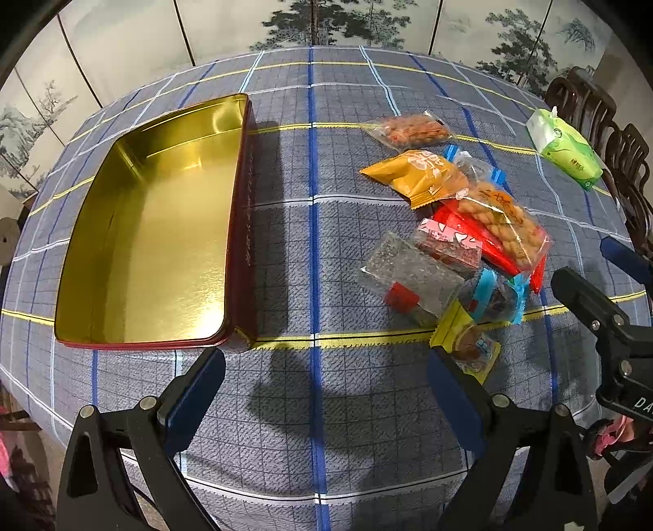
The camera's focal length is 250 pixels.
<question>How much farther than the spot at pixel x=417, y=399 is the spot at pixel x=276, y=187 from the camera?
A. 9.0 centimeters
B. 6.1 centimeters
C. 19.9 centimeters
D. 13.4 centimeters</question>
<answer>B. 6.1 centimeters</answer>
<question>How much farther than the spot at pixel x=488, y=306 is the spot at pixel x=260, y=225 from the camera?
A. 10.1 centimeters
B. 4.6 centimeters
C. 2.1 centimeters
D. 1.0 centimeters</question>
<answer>B. 4.6 centimeters</answer>
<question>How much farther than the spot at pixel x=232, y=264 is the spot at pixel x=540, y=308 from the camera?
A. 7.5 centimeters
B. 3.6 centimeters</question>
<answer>B. 3.6 centimeters</answer>
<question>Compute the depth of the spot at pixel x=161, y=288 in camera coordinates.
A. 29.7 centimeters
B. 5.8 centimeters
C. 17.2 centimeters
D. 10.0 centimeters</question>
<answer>C. 17.2 centimeters</answer>
